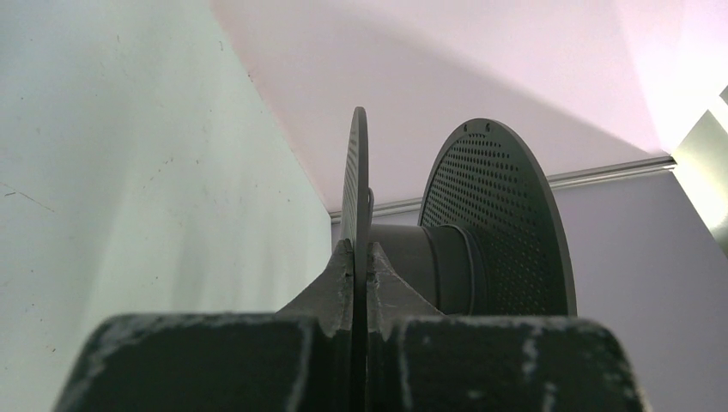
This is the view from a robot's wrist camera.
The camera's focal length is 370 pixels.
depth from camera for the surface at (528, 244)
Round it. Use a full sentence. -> The range from the camera to the surface at (528, 244) is 13 cm.
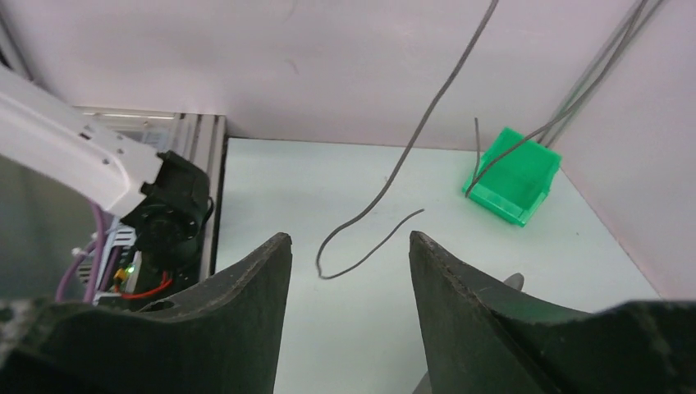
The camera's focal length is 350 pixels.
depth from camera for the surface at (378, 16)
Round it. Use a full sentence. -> The range from the camera to the surface at (378, 16) is 57 cm.
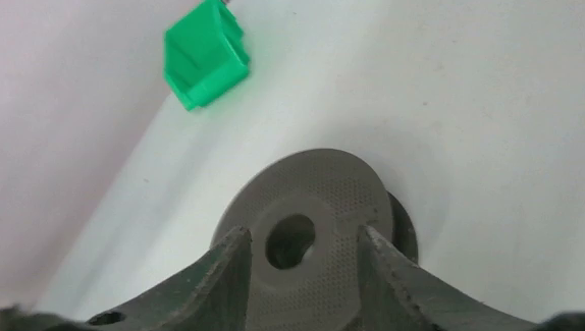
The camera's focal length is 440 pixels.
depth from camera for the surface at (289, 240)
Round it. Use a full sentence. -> The range from the camera to the surface at (289, 240) is 42 cm.
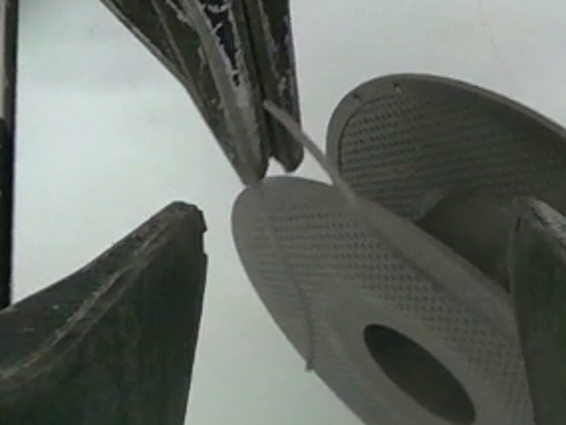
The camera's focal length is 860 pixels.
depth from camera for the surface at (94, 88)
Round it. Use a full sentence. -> The range from the camera to the surface at (94, 88) is 53 cm.
